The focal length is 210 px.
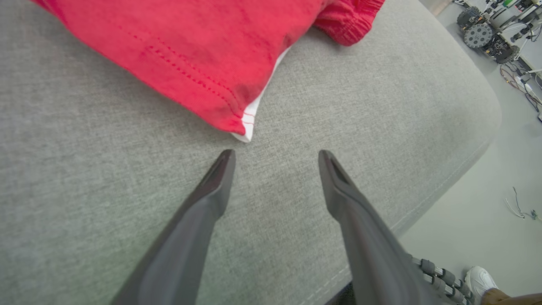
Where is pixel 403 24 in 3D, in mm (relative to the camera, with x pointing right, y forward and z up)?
(179, 268, 163)

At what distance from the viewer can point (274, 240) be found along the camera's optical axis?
0.328ft

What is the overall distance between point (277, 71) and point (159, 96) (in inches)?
2.87

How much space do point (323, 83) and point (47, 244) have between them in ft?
0.540

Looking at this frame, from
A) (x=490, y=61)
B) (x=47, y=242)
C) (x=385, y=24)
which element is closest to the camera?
(x=47, y=242)

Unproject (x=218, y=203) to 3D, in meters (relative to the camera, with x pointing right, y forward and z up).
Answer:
(-0.020, 0.079, -0.022)

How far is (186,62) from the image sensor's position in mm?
83

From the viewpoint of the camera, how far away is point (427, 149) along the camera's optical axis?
0.186 metres

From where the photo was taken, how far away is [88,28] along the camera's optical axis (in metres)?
0.070

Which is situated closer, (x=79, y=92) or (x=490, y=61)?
(x=79, y=92)

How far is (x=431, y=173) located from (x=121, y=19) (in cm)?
23.6

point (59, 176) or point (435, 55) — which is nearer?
point (59, 176)

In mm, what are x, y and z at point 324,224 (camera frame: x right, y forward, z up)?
(30, 114, -44)

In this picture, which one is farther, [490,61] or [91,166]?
[490,61]

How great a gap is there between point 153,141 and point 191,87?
0.101 feet

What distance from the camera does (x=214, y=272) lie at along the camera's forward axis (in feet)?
0.281

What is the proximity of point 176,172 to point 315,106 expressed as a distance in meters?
0.095

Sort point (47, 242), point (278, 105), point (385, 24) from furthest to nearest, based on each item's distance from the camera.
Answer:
point (385, 24), point (278, 105), point (47, 242)

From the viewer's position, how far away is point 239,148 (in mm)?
107

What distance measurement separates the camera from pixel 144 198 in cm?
8.3

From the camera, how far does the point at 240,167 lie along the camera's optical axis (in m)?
0.104

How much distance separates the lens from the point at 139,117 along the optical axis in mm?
92

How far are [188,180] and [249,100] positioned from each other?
4.9cm
